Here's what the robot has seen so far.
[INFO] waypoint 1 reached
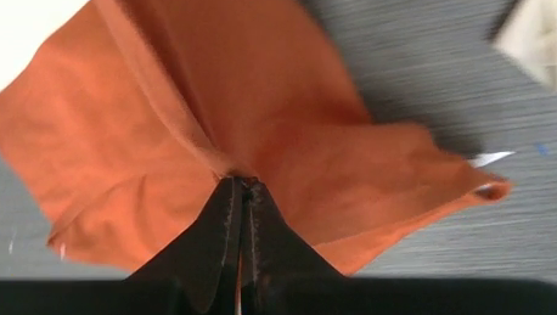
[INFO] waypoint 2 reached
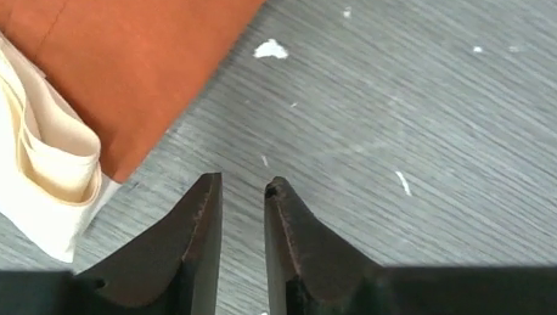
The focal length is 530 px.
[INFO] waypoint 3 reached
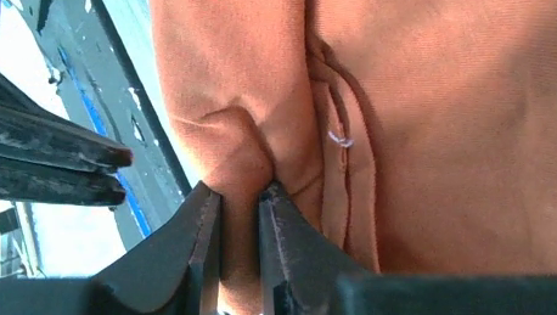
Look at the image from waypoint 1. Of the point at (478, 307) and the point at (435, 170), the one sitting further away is the point at (435, 170).
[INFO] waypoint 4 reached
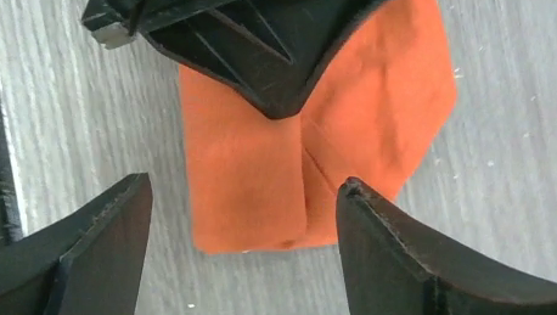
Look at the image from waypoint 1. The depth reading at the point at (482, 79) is 24.0 cm.
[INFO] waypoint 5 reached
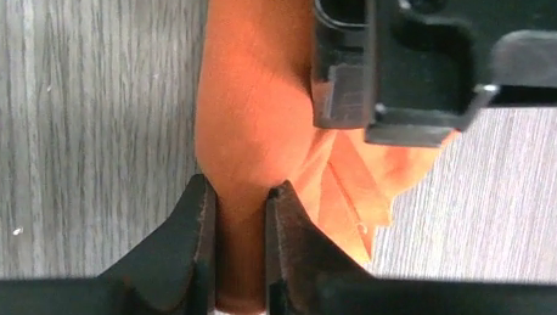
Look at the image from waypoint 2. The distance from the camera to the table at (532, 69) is 17.7 cm.
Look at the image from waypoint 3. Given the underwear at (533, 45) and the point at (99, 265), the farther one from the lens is the point at (99, 265).
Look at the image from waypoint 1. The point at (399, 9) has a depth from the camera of 23.5 cm.
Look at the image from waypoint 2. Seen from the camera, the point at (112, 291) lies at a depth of 7.3 cm.
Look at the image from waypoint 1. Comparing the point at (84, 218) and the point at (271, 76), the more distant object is the point at (84, 218).
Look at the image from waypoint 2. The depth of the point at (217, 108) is 17.5 cm.
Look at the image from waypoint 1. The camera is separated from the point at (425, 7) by 23.3 cm.
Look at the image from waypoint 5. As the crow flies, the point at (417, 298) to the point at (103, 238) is 12.3 cm.
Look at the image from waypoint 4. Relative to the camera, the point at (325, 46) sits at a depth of 15.7 cm.
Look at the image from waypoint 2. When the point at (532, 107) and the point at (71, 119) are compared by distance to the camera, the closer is the point at (71, 119).
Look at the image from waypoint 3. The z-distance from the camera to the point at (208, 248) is 9.6 cm.
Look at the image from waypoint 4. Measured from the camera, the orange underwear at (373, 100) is 22.7 cm away.
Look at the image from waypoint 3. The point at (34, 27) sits 31.7 cm from the camera.
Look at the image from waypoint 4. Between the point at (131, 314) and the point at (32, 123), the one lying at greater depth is the point at (32, 123).
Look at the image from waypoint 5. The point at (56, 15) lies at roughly 11.8 cm from the camera.
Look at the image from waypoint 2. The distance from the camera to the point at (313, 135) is 17.9 cm.
